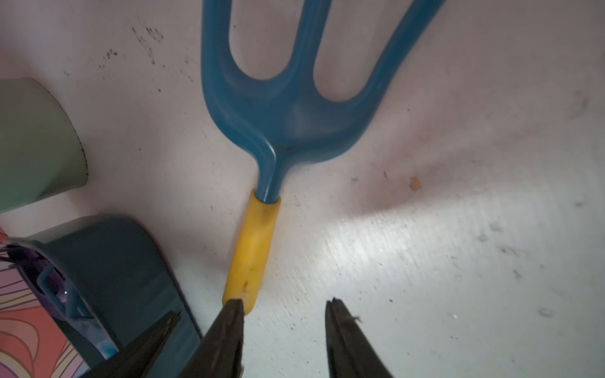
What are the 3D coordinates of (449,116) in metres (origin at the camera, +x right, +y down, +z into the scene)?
(0.057, -0.026, 0.089)

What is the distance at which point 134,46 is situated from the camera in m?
0.130

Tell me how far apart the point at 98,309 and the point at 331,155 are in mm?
204

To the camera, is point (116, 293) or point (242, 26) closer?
point (242, 26)

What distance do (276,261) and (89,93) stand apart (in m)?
0.192

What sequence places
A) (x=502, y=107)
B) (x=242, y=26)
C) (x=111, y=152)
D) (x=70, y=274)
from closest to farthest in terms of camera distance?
(x=502, y=107), (x=242, y=26), (x=70, y=274), (x=111, y=152)

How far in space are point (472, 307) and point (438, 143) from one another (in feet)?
0.271

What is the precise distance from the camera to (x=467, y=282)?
11.2cm

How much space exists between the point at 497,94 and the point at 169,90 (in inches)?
6.45

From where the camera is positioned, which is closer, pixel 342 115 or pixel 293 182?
pixel 342 115

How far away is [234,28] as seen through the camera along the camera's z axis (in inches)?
4.12

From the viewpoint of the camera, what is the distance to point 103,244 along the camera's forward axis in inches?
6.84

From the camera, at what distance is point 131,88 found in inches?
5.70

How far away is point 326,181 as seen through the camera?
0.389ft

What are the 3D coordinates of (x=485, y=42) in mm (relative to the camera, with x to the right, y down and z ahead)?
(62, -47, 78)

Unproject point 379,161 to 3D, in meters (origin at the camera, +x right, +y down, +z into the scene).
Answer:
(0.036, -0.012, 0.105)

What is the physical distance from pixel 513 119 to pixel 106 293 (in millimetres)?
264

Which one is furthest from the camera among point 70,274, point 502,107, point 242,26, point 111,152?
point 111,152

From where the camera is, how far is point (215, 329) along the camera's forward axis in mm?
74

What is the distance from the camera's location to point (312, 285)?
15.2 centimetres

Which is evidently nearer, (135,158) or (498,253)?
(498,253)

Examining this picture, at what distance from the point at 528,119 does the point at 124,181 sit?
26.8 cm

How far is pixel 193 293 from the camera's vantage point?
0.221 metres
